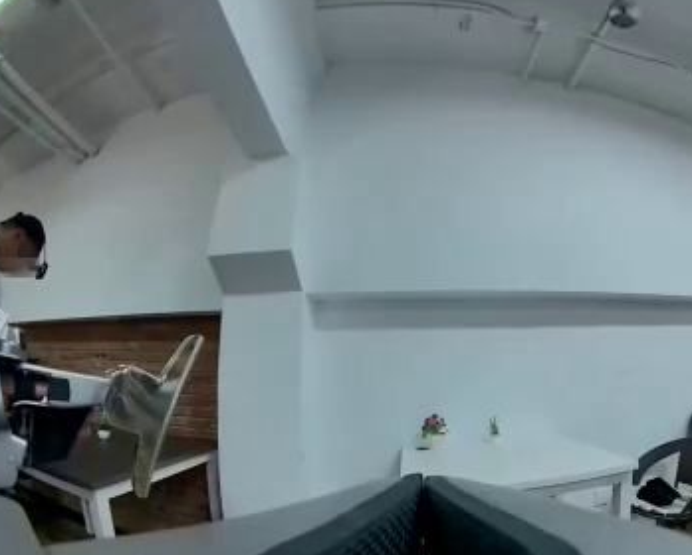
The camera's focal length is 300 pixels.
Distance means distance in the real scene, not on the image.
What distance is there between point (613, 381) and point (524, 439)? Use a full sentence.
From point (613, 381) to point (524, 439) it is 65 centimeters.

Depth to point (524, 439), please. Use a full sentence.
The distance from the camera to point (524, 439) is 116 centimeters.

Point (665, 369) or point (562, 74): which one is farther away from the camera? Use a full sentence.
Between point (665, 369) and point (562, 74), the greater distance from the camera belongs to point (562, 74).

